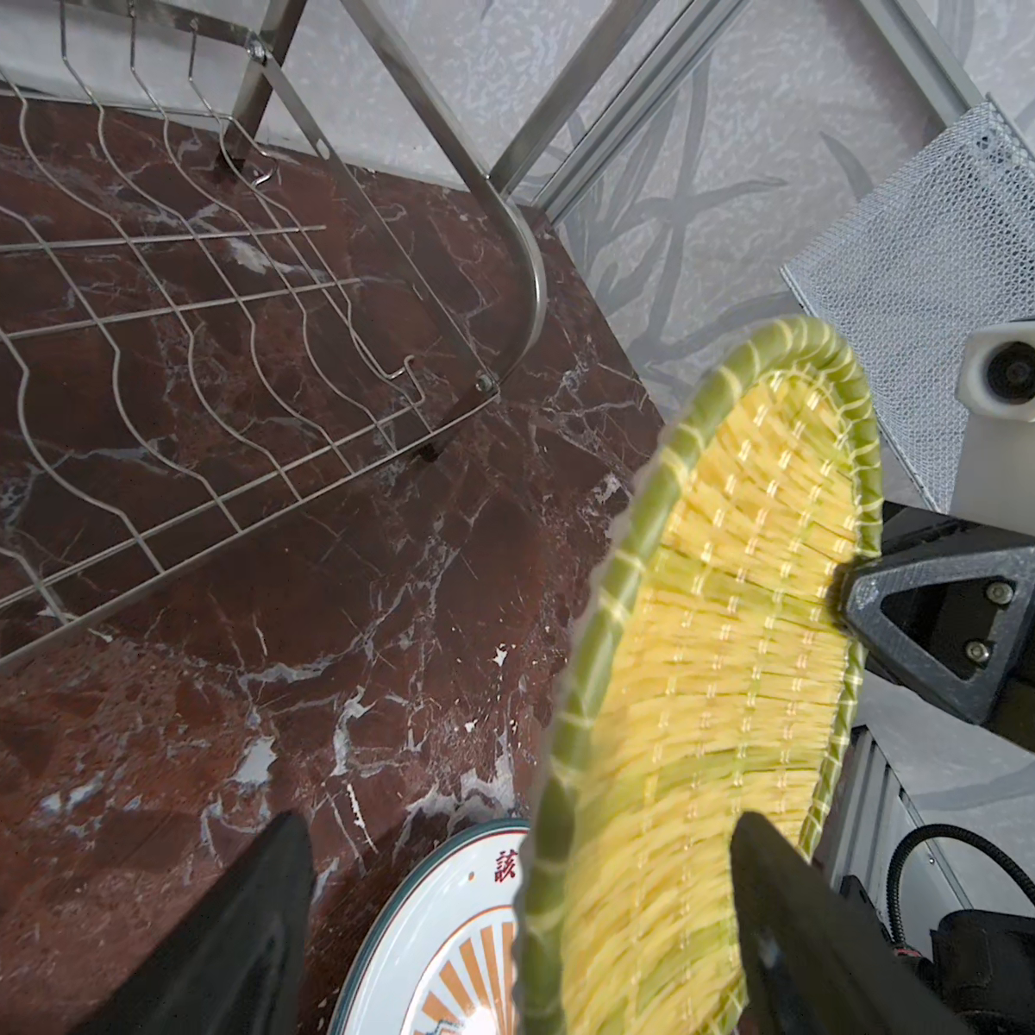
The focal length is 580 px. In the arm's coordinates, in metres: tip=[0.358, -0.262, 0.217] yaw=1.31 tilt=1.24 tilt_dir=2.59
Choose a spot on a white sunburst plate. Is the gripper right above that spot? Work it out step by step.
White sunburst plate: at (431, 979)
Where the gripper would land: (525, 851)
Gap right in the image ≈ 0.112 m (as if seen from straight overhead; perspective puts the point's pixel left of the landing spot)
Gap up in the image ≈ -0.008 m
Image right, in the arm's axes = (cos(yaw), sin(yaw)) = (cos(1.31), sin(1.31)) = (0.258, 0.966)
Image up, in the arm's axes = (-sin(yaw), cos(yaw)) = (-0.966, 0.258)
Move = gap right × image right + gap up × image up = 0.112 × (0.258, 0.966) + (-0.008) × (-0.966, 0.258) = (0.037, 0.106) m
Goal = tip + move = (0.358, -0.262) + (0.037, 0.106) = (0.395, -0.156) m
Distance to move = √(0.037² + 0.106²) = 0.112 m
Lined up (within 0.02 m)? 0.112 ≥ 0.02, so no
